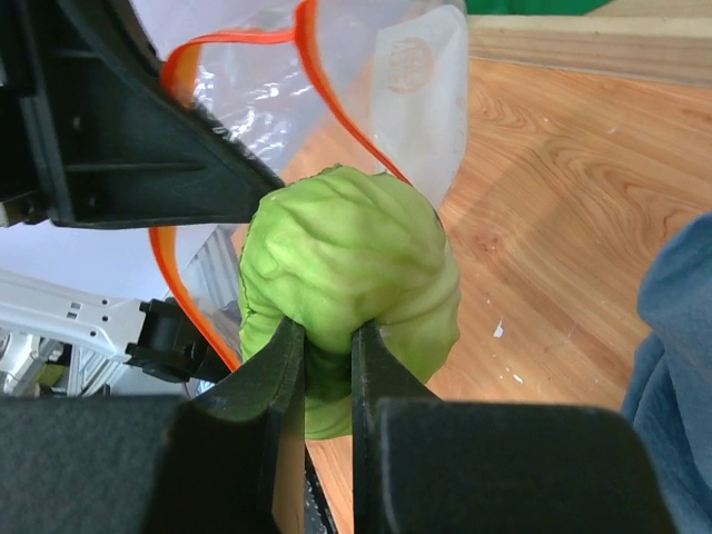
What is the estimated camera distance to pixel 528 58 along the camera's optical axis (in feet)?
1.430

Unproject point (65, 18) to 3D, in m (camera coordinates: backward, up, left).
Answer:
(-0.145, 0.083, 0.097)

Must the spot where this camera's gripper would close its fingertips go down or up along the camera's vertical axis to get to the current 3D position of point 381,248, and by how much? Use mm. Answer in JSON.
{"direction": "up", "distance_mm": 24}

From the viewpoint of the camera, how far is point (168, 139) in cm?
16.6

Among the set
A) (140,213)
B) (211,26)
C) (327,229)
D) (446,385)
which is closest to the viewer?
(327,229)

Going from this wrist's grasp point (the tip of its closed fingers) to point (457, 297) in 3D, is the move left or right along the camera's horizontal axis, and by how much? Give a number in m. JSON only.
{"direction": "right", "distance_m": 0.045}

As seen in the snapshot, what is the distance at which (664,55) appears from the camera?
1.045 feet

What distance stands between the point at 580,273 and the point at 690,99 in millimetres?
156

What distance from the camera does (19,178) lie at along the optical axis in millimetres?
152

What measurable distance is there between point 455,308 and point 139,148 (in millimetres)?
135

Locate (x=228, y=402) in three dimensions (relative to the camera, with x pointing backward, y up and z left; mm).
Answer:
(-72, -23, 21)

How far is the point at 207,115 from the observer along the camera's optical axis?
0.171 metres

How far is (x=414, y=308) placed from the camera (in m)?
0.142

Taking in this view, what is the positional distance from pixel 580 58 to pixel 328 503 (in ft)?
1.531

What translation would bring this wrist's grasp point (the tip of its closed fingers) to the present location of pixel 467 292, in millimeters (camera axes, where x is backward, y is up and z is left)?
(-242, -6, -110)

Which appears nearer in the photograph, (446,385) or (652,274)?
(652,274)

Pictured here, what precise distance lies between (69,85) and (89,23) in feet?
0.077

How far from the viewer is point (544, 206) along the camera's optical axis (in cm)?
37.3

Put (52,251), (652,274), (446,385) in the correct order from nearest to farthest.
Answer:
(652,274)
(446,385)
(52,251)

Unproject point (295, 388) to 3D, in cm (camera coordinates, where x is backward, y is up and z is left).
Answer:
(-8.5, -2.5, 1.1)

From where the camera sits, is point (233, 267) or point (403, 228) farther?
point (233, 267)

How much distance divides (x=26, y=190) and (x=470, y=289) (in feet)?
1.080

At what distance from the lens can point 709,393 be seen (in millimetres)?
204

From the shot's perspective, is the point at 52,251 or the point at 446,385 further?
the point at 52,251

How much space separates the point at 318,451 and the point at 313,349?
35.0 centimetres

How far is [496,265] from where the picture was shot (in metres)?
0.382

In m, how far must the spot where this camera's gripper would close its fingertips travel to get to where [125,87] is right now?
0.114
